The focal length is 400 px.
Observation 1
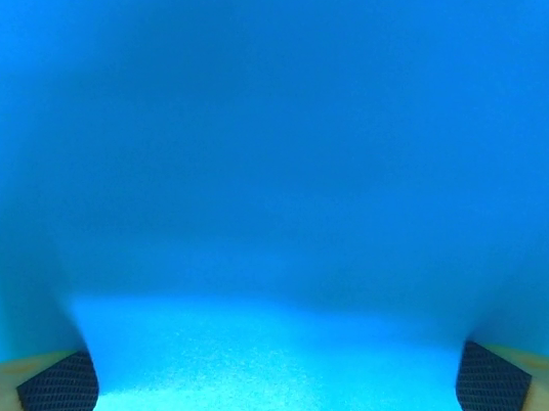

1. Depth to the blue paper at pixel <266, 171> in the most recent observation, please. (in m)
0.07
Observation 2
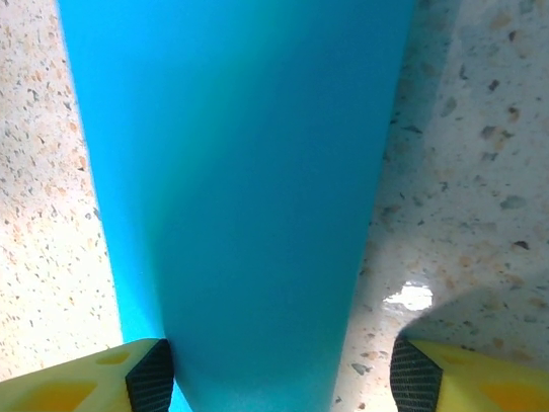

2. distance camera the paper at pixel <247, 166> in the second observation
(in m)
0.07
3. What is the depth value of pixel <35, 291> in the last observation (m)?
0.18
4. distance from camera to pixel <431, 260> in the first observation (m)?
0.08
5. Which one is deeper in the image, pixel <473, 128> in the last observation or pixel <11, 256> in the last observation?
pixel <11, 256> in the last observation
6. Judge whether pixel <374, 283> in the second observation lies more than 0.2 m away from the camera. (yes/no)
No
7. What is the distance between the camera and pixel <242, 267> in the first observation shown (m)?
0.07
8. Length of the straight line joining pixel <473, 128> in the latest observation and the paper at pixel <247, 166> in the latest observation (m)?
0.04
